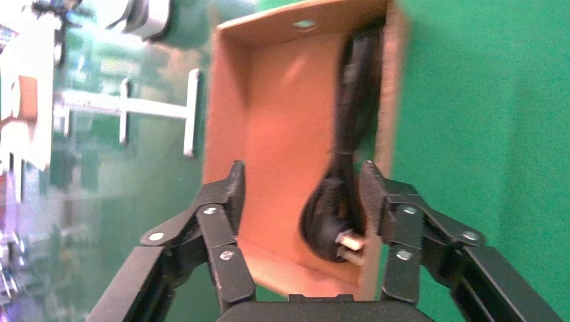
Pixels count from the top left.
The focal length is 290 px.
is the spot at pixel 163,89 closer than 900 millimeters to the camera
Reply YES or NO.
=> YES
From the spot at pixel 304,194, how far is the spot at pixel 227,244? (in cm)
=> 20.1
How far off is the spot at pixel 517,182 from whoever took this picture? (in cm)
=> 19.0
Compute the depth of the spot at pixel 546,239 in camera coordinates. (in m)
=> 0.183
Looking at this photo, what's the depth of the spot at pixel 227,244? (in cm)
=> 9.1
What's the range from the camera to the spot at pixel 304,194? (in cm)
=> 28.8
